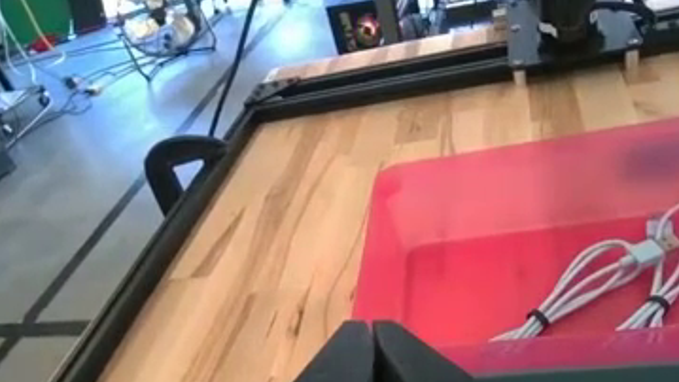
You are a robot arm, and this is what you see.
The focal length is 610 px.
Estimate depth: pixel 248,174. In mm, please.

674

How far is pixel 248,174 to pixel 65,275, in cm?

216.4

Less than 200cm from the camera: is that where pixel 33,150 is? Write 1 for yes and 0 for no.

0

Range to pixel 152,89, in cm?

445.4

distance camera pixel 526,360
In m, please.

0.293

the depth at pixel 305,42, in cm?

387.6

